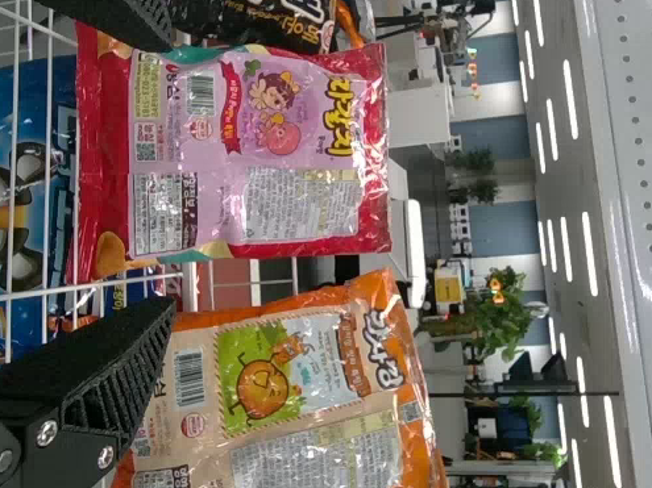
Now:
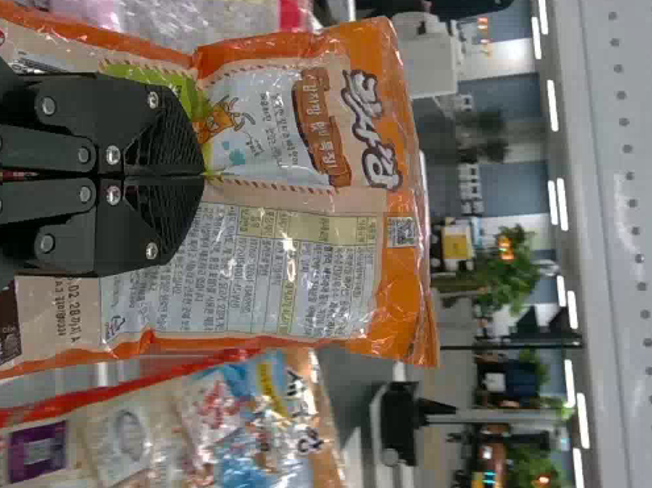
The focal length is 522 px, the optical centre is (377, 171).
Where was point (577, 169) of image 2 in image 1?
[621, 331]
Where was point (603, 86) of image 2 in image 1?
[641, 263]
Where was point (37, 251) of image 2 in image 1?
on the gripper
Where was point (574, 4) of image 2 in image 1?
[616, 194]
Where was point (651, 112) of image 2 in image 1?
out of view
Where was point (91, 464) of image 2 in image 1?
out of view
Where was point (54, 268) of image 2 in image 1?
on the gripper
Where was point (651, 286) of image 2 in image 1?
out of view
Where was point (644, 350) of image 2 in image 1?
out of view
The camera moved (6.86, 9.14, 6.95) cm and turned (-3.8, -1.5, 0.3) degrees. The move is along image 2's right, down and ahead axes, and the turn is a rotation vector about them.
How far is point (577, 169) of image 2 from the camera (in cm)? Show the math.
Same point in image 1: (621, 331)
Lens distortion: small
With the camera's turn undone = (621, 331) rotated by (3.8, 1.5, -0.3) degrees = (634, 294)
Parallax in y = 294 − 169 = 125 px
Pixels from centre = 294 − 171 = 123 px
Depth = (focal length × move down − pixels from centre × move ahead) / parallax = (522 × 9.14 − 123 × 6.95) / 125 = (4771.08 − 854.85) / 125 = 3916.23 / 125 = 31.3 cm
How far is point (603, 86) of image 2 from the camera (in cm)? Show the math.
Same point in image 1: (641, 263)
Lens distortion: small
With the camera's turn undone = (641, 263) rotated by (3.8, 1.5, -0.3) degrees = (656, 227)
Parallax in y = 227 − 86 = 141 px
Pixels from centre = 227 − 171 = 56 px
Depth = (focal length × move down − pixels from centre × move ahead) / parallax = (522 × 9.14 − 56 × 6.95) / 141 = (4771.08 − 389.2) / 141 = 4381.88 / 141 = 31.1 cm
